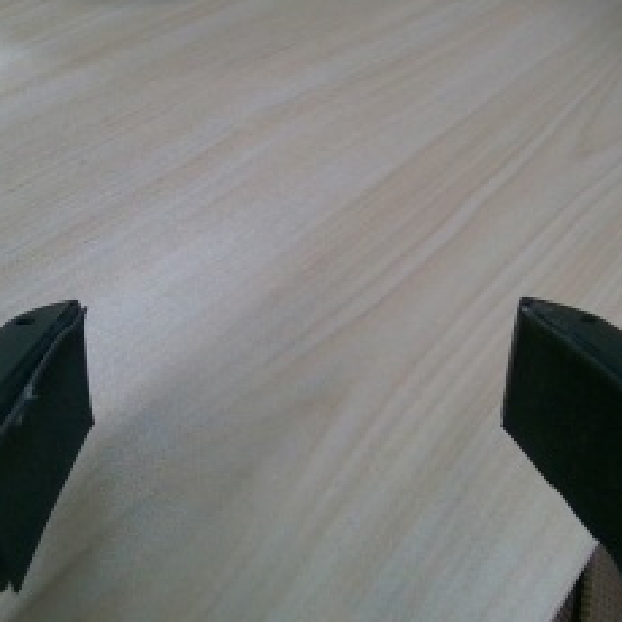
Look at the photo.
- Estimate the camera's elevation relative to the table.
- 0.132 m
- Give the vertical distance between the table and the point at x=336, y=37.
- 0.000 m
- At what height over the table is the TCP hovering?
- 0.033 m
